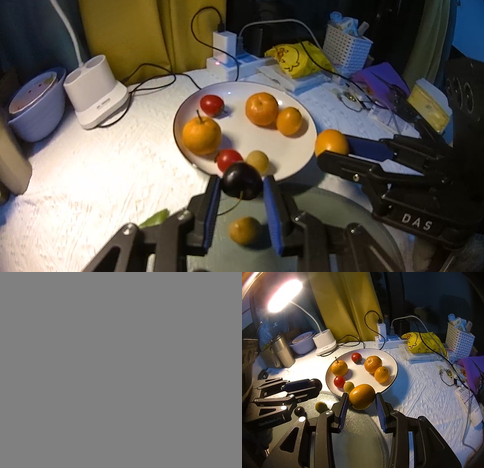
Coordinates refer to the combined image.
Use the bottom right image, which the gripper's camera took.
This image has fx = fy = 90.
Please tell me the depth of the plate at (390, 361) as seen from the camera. 23.3 cm
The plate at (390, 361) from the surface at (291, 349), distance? 43.2 cm
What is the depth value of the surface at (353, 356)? 26.7 cm
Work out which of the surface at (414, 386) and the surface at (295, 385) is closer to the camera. the surface at (295, 385)
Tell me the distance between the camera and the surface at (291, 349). 34.5 cm
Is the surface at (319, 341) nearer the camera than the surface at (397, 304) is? no
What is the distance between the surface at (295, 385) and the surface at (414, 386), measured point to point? 24.4 cm
